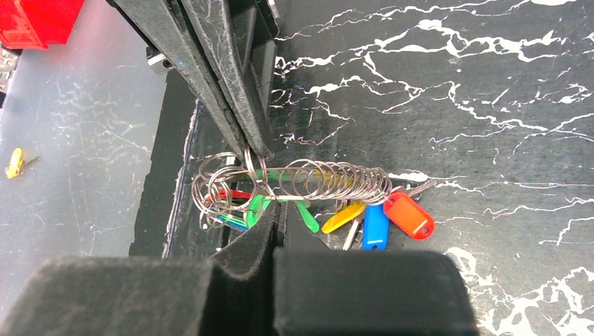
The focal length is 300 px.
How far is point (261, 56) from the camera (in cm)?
16.4
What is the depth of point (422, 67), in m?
0.28
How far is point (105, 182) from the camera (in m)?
0.39
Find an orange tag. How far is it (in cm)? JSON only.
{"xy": [403, 210], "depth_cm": 21.9}
